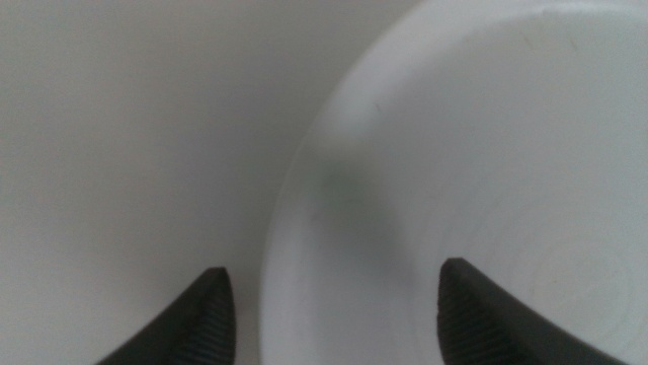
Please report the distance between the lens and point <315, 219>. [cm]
12.7

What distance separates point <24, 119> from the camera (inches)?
4.6

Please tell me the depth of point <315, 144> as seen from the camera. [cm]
12.7

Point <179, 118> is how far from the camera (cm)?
12.3

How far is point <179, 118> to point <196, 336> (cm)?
5.9

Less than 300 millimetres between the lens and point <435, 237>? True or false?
true

